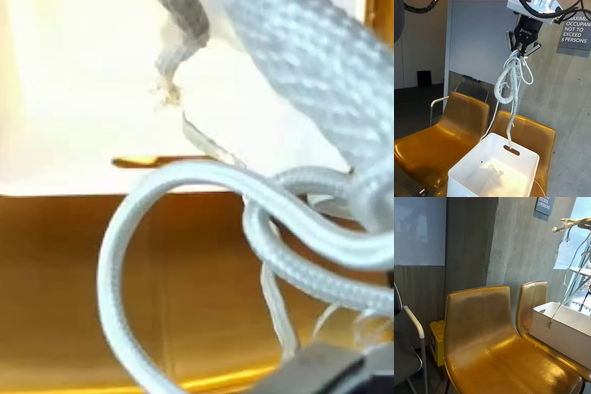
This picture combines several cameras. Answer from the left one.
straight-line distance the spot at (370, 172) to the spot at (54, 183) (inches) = 20
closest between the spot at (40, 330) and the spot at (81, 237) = spot at (40, 330)
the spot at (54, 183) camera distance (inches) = 25
